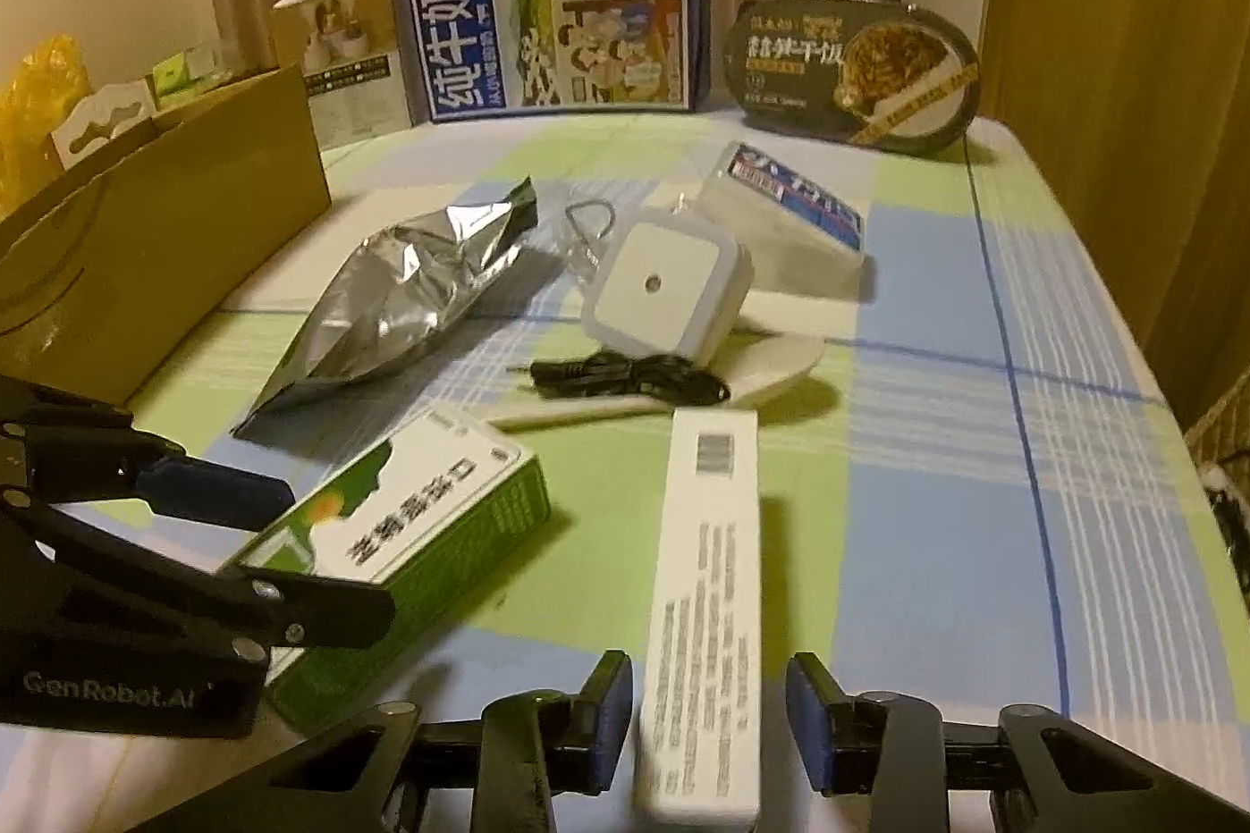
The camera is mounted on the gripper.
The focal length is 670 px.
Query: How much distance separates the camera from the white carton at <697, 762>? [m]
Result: ~0.118 meters
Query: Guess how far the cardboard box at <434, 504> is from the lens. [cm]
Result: ~19.1 centimeters
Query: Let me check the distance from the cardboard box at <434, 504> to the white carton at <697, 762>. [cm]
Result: ~12.0 centimeters
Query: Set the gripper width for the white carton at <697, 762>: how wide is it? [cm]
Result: ~2.3 centimeters
